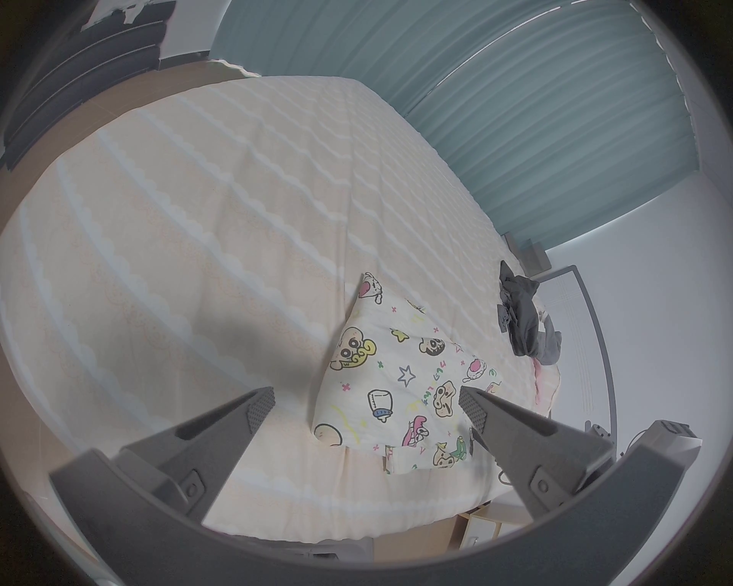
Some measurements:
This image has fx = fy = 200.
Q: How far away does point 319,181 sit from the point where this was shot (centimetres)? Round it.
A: 29 cm
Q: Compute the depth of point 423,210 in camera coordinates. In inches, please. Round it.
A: 19 in
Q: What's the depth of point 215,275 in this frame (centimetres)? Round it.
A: 16 cm
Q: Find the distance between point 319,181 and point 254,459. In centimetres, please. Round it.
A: 36 cm
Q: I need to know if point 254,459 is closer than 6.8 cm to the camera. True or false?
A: false
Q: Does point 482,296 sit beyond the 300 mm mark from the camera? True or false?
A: true
